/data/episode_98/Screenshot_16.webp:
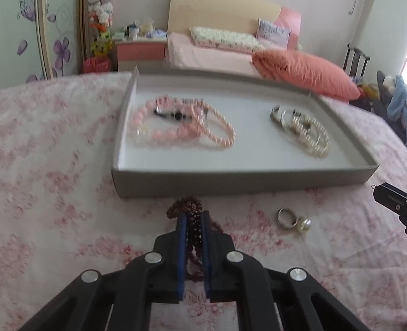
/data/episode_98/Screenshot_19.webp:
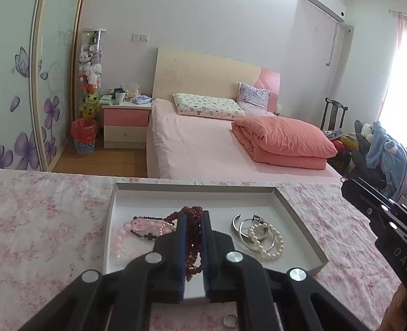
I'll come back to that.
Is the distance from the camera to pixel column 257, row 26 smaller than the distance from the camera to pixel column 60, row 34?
no

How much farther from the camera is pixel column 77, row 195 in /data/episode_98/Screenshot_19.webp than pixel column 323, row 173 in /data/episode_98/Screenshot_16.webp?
14.0 centimeters

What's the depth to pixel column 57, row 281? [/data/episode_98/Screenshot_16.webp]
approximately 10.0 centimeters

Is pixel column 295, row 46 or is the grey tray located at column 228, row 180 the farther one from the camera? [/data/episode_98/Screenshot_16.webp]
pixel column 295, row 46

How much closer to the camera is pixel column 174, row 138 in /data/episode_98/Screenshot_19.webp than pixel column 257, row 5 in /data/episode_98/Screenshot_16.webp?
27.0 centimeters

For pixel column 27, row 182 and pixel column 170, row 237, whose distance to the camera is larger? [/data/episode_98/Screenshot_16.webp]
pixel column 27, row 182

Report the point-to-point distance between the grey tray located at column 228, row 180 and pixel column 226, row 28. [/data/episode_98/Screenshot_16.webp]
approximately 216.2 centimeters

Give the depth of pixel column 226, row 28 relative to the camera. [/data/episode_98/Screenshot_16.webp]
approximately 176.7 centimeters

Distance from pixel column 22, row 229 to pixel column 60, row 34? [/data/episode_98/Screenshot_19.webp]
approximately 175.9 centimeters

